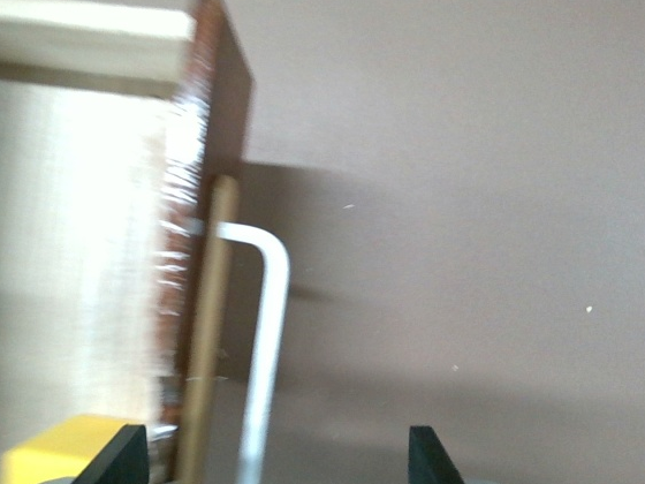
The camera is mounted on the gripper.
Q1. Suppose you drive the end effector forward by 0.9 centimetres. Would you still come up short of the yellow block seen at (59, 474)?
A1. Yep

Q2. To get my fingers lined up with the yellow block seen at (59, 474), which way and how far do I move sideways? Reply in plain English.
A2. The lateral move that lines the hand up with the yellow block seen at (59, 474) is 9.0 centimetres to the left.

